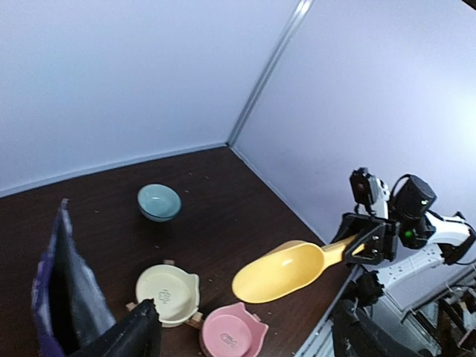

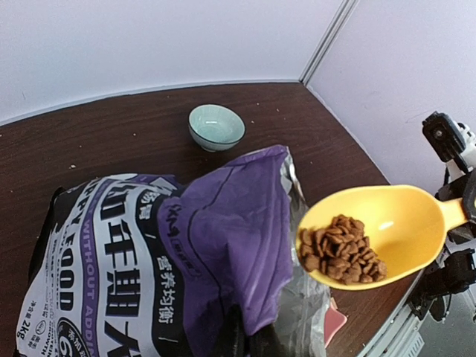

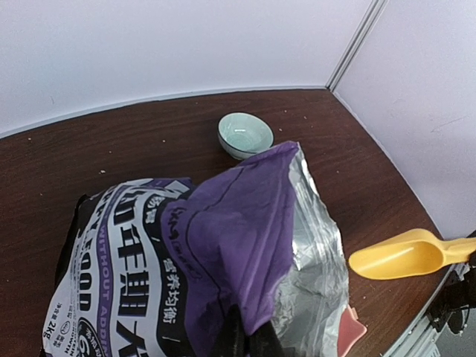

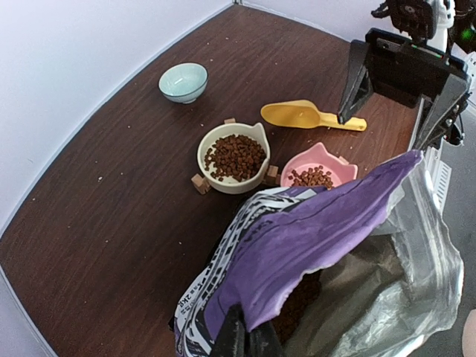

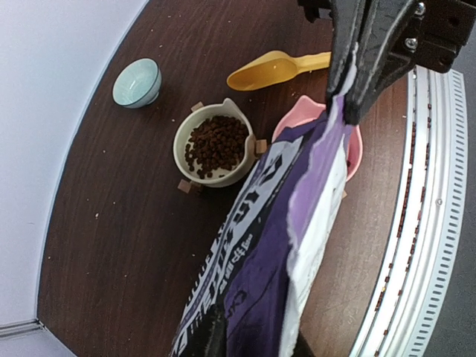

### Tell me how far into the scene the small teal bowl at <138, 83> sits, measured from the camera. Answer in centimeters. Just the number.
46.4

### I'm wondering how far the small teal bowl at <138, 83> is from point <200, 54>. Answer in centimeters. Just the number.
14.4

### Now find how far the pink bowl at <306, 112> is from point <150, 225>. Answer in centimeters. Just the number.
32.4

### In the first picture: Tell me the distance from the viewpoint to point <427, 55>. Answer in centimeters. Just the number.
54.5

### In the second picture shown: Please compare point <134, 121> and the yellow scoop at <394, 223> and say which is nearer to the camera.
yellow scoop at <394, 223>

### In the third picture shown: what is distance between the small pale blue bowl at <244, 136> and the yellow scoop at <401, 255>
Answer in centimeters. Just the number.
37.1

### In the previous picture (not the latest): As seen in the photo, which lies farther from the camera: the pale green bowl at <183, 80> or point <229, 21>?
point <229, 21>

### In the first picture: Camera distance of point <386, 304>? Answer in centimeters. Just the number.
74.6

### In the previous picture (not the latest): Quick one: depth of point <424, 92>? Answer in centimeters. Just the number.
18.1

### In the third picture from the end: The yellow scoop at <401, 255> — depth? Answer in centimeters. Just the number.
24.9

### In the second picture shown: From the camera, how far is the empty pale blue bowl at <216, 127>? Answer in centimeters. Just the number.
50.2

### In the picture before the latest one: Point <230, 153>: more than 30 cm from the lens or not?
yes

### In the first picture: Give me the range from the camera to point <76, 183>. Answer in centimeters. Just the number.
57.2

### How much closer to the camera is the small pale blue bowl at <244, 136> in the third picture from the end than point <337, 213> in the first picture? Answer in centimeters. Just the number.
35.1

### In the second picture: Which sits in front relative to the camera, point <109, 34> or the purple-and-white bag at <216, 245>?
purple-and-white bag at <216, 245>

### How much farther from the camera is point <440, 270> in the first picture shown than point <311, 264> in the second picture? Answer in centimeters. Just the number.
52.7

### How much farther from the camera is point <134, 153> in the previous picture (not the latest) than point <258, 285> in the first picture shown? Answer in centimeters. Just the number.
25.2

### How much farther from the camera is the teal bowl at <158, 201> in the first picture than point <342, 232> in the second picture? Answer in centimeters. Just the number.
50.1

